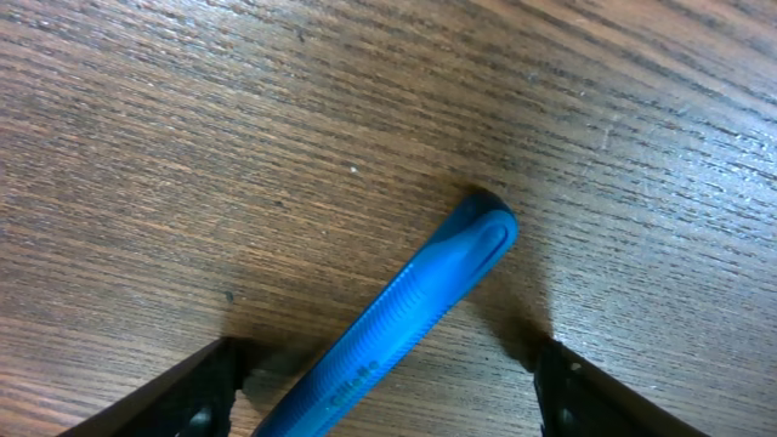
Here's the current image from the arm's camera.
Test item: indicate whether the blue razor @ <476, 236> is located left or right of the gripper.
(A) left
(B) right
(B) right
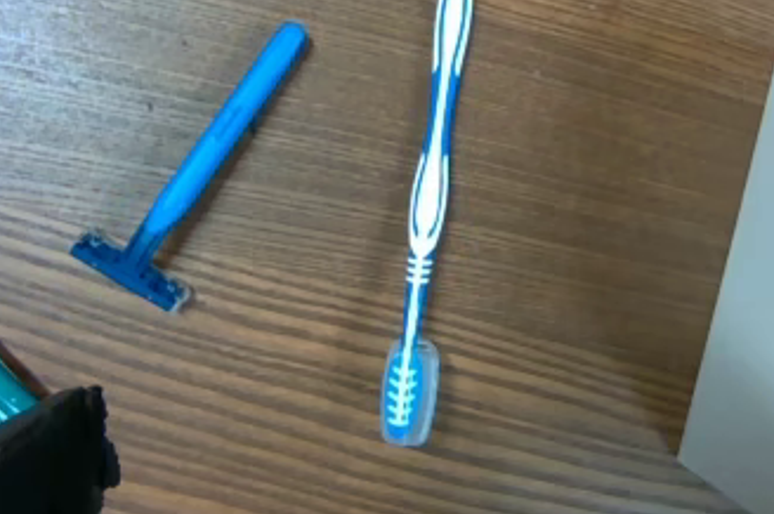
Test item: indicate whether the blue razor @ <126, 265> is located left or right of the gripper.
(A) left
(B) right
(A) left
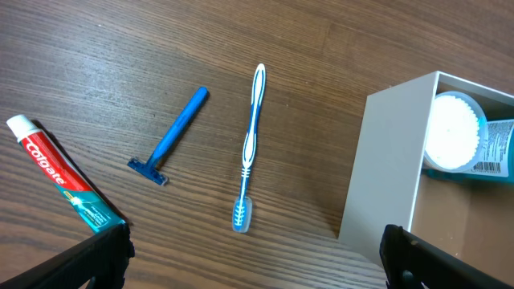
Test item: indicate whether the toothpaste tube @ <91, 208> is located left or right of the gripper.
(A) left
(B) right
(A) left
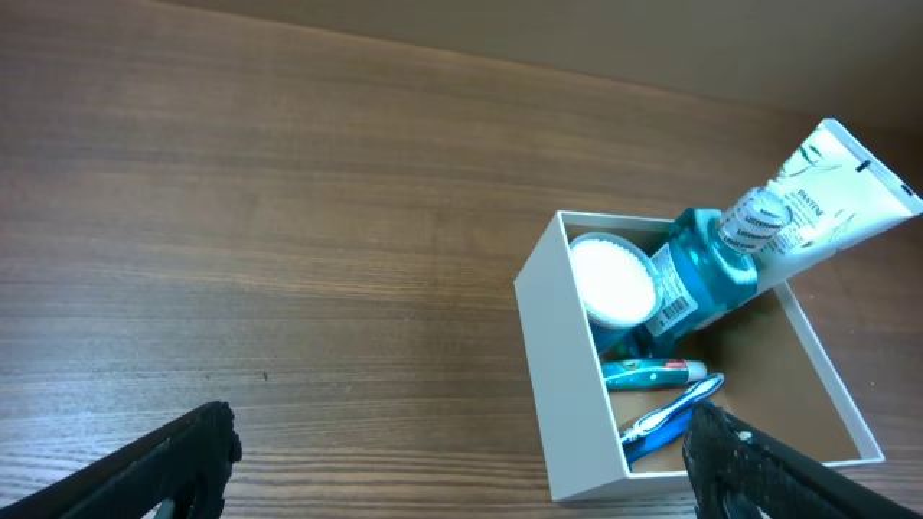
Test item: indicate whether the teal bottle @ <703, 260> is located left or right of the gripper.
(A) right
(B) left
(A) right
